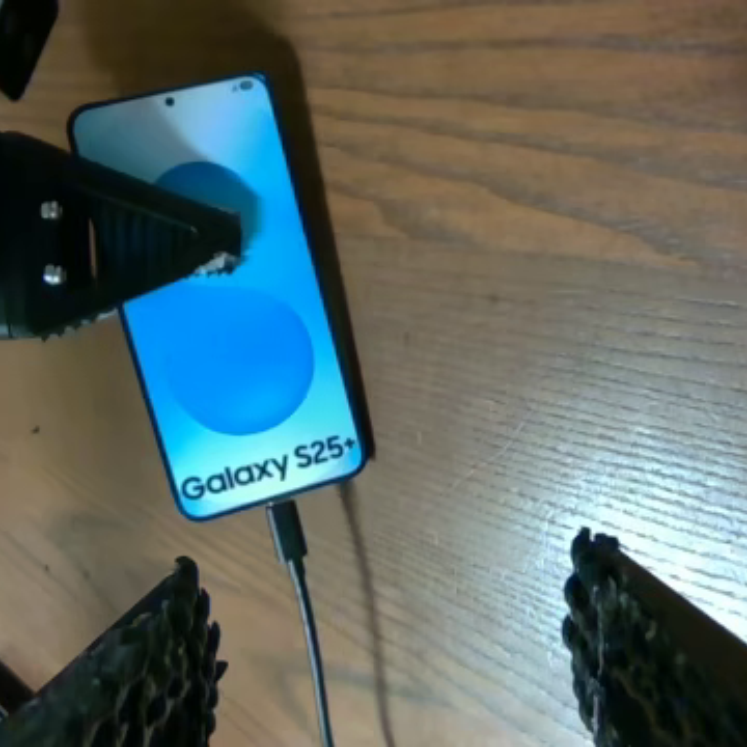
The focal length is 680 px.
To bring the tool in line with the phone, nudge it left.
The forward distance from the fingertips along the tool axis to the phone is 15.9 centimeters.
